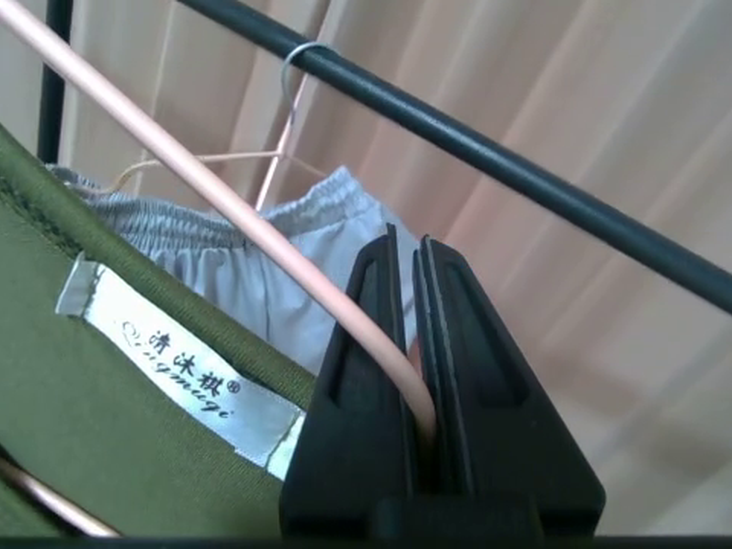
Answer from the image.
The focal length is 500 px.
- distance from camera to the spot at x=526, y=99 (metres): 0.466
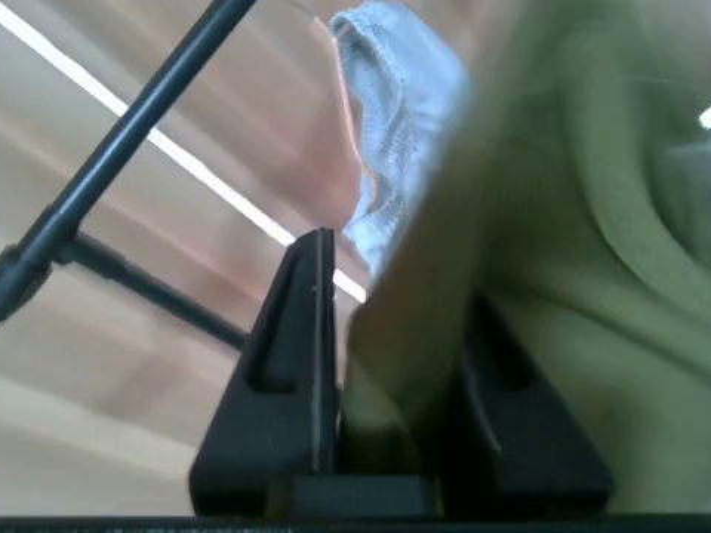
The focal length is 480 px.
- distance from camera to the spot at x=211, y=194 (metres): 0.587
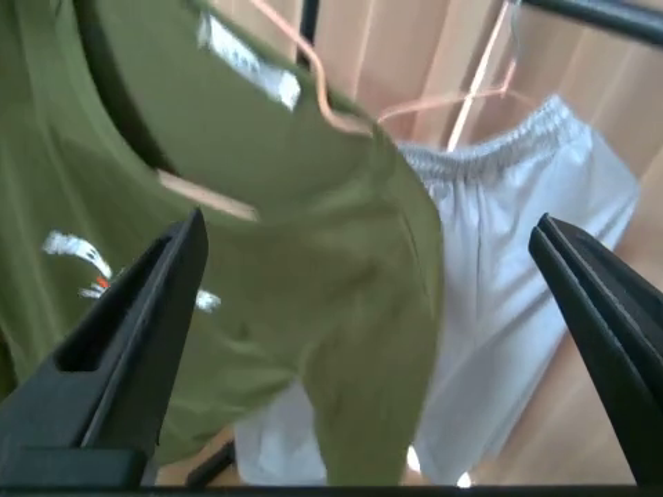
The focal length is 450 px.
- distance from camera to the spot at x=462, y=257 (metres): 0.473
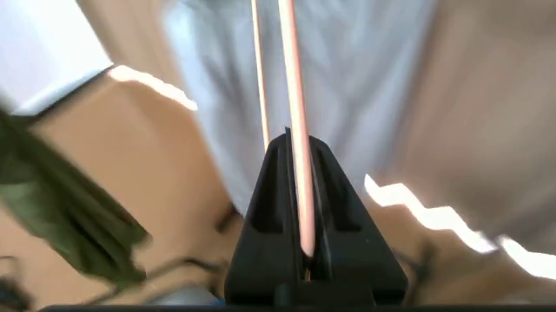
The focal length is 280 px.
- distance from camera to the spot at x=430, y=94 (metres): 0.665
